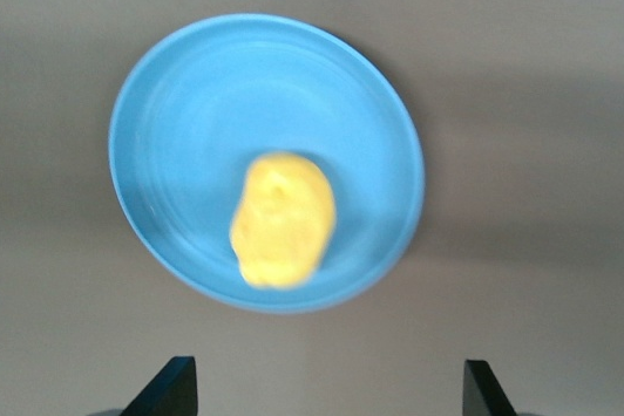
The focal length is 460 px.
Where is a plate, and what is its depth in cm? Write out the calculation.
Pixel: (235, 89)
Edges: (151, 48), (380, 277)
Span in the image = √((380 - 151)² + (277 - 48)²) = 324 px
Real span ≈ 20.0 cm
Distance from the camera = focal length · real span / span in the image = 460 · 20.0 / 324 = 28.4 cm
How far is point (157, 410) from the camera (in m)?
0.121
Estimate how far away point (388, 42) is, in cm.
27.2
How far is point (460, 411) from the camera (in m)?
0.386
